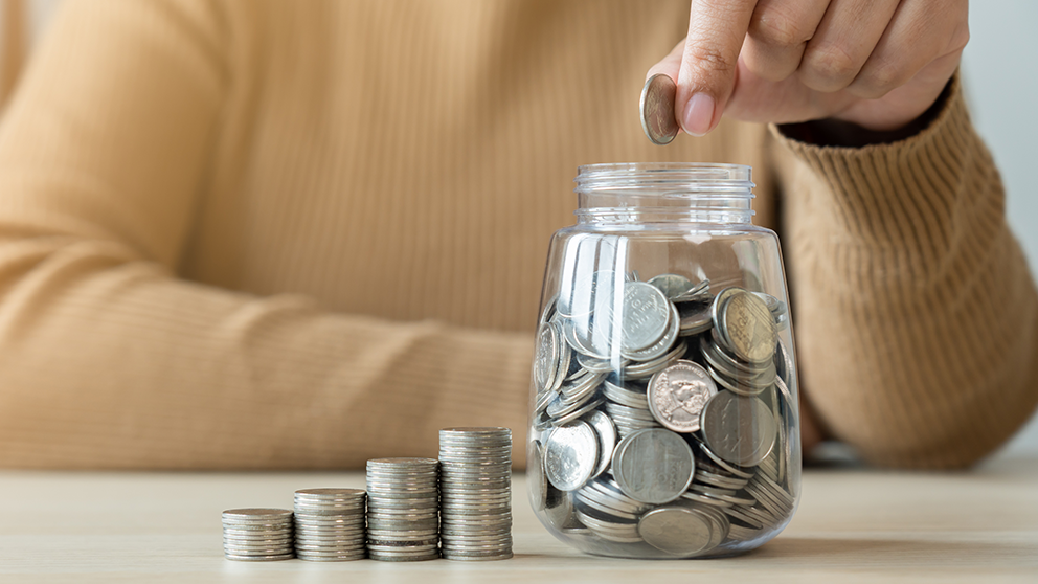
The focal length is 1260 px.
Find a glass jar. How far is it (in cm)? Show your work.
Position in the image: (662, 371)
Edges: (662, 556), (666, 163)
Size in the image = √((666 − 662)² + (556 − 163)²) = 393 px
Real size ≈ 11.1 cm
Depth = focal length × real size / size in the image = 1260 × 11.1 / 393 = 35.6 cm
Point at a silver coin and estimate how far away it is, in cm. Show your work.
Position in the image: (653, 466)
Edges: (612, 466), (695, 465)
Size in the image = √((695 − 612)² + (466 − 465)²) = 83 px
Real size ≈ 2.3 cm
Depth = focal length × real size / size in the image = 1260 × 2.3 / 83 = 34.9 cm
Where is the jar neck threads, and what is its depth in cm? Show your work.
Position in the image: (663, 194)
Edges: (576, 192), (751, 194)
Size in the image = √((751 − 576)² + (194 − 192)²) = 175 px
Real size ≈ 5.3 cm
Depth = focal length × real size / size in the image = 1260 × 5.3 / 175 = 38.2 cm
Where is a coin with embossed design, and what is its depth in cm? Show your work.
Position in the image: (680, 396)
Edges: (666, 427), (695, 362)
Size in the image = √((695 − 666)² + (427 − 362)²) = 71 px
Real size ≈ 2.0 cm
Depth = focal length × real size / size in the image = 1260 × 2.0 / 71 = 35.5 cm
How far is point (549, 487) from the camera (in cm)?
36.6
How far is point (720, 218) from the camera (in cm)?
38.6
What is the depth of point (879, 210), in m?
0.531
